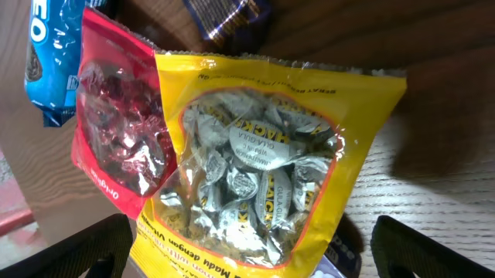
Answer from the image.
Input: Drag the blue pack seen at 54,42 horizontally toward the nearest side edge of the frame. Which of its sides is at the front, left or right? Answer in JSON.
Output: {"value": "left"}
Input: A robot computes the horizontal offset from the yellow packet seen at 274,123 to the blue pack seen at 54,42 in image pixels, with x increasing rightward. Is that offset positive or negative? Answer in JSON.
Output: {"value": "negative"}
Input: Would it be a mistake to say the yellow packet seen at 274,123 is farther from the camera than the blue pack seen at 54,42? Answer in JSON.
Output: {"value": "yes"}
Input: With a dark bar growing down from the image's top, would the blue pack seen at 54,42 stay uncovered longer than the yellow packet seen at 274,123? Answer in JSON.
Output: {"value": "no"}
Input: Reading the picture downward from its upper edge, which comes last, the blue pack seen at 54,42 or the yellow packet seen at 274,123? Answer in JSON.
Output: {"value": "the yellow packet"}
